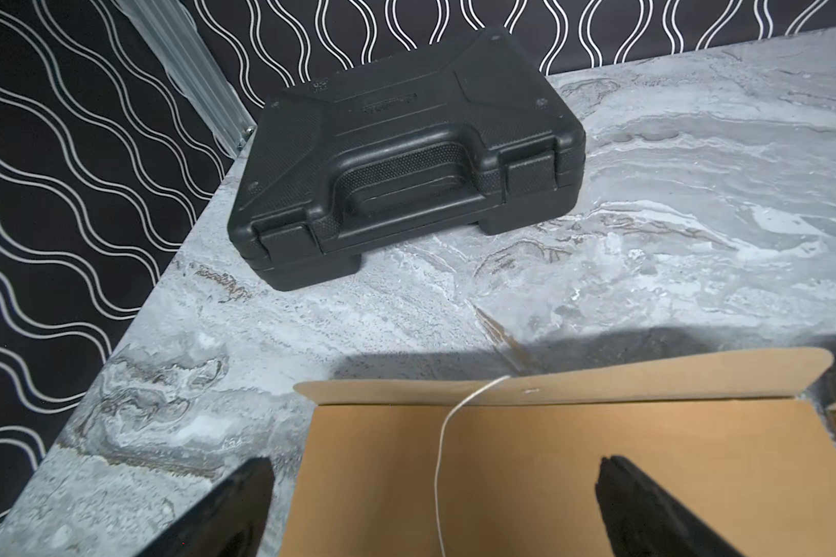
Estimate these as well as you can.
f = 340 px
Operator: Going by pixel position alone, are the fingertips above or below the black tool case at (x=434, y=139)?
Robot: below
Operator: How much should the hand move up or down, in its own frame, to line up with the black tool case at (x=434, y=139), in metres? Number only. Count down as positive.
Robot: -0.07
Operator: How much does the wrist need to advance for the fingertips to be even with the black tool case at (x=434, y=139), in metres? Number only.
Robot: 0.18
